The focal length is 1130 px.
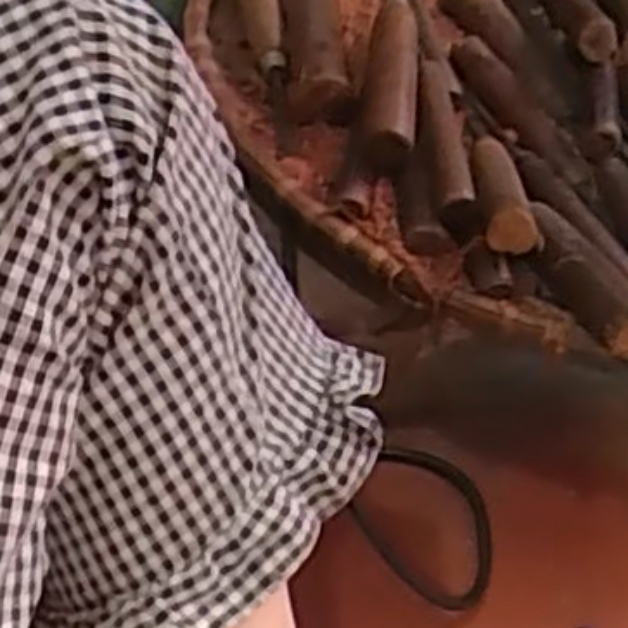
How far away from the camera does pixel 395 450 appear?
62.0 cm

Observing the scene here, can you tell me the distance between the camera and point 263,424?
0.428 metres

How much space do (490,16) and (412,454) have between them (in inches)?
10.63

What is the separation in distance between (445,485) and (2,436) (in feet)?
1.005

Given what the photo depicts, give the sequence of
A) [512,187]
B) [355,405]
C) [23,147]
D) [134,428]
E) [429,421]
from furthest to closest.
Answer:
1. [429,421]
2. [512,187]
3. [355,405]
4. [134,428]
5. [23,147]

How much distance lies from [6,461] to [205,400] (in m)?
0.076

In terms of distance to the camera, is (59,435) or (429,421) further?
(429,421)

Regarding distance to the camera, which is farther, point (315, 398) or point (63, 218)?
point (315, 398)

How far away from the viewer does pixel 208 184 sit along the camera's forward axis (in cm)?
41.6

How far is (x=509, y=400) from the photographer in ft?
2.078

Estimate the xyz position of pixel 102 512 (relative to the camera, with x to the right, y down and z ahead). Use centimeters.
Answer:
(-7.5, 7.1, 40.4)

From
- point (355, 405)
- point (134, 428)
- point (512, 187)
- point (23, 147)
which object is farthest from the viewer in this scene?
point (512, 187)

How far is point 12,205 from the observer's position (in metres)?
0.358

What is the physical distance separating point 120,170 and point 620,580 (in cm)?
34.5

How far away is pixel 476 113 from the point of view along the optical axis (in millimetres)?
651

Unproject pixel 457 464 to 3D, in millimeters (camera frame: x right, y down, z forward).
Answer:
(79, 83, 615)

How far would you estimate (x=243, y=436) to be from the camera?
1.366ft

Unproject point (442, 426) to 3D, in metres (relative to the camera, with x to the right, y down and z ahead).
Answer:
(0.072, 0.063, 0.625)

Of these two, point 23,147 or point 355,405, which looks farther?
point 355,405

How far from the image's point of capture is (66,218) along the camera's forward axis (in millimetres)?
367

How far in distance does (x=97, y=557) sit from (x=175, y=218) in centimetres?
12.6

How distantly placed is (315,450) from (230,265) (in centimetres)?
8.3

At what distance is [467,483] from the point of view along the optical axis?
1.987 ft
